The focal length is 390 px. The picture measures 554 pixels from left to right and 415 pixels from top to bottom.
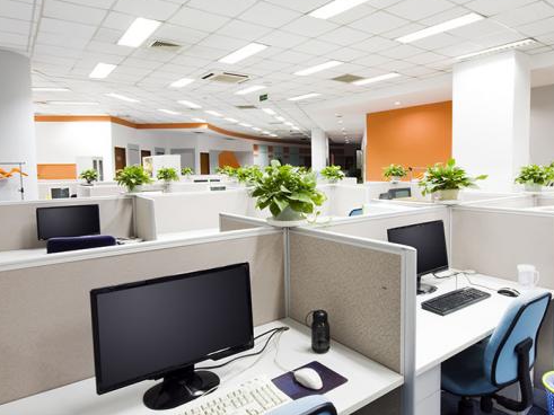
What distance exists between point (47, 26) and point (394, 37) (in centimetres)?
372

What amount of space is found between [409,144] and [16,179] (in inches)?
273

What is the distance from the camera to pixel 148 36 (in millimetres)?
4548

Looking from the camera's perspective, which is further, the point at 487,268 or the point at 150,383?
the point at 487,268

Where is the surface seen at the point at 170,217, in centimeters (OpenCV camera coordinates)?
(-100, 9, 387)

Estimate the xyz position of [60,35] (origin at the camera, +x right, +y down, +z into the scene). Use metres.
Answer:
(-2.37, -1.91, 4.57)

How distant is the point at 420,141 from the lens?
8038mm

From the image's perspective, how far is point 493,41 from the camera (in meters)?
4.43

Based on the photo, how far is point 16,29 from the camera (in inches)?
173

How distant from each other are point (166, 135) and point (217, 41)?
10.7 m

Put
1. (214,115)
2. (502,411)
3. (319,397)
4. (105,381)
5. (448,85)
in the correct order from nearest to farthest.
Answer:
(319,397), (105,381), (502,411), (448,85), (214,115)

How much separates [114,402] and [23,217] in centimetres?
270

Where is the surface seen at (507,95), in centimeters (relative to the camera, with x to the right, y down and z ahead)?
(309, -151, 487)

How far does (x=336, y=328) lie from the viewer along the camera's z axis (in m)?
1.45

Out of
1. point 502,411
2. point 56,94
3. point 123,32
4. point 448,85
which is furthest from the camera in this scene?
point 56,94

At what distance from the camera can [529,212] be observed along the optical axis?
6.49ft

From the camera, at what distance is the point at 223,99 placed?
28.3 ft

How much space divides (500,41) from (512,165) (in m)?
1.61

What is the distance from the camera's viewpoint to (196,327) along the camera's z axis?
1.24 m

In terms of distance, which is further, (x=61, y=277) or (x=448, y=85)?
(x=448, y=85)

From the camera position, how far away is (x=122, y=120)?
490 inches

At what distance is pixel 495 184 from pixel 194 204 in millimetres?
4031

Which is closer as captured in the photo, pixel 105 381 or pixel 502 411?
pixel 105 381
